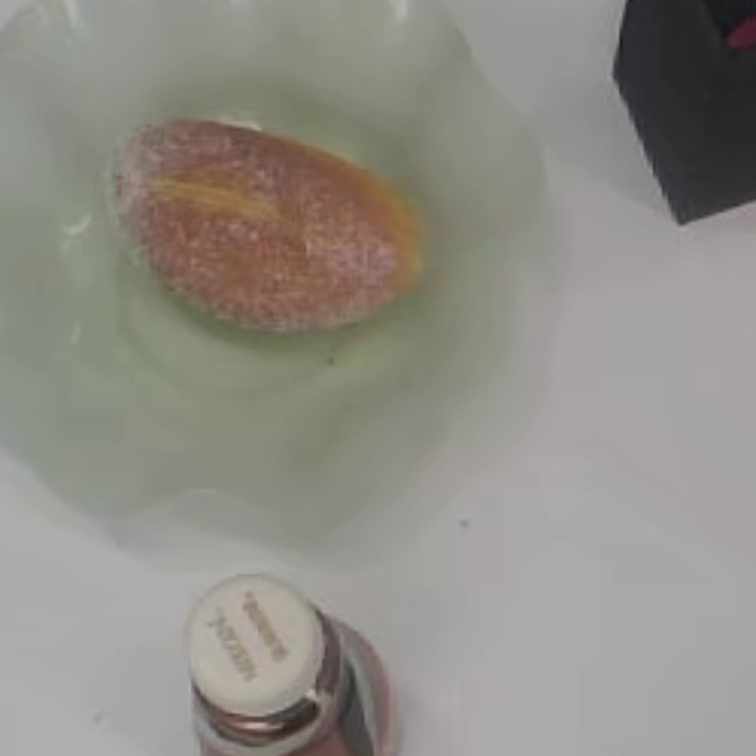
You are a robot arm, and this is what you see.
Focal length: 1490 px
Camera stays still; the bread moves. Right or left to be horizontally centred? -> Right.
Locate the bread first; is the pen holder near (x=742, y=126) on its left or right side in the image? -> Right.
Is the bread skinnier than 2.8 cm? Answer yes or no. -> No.
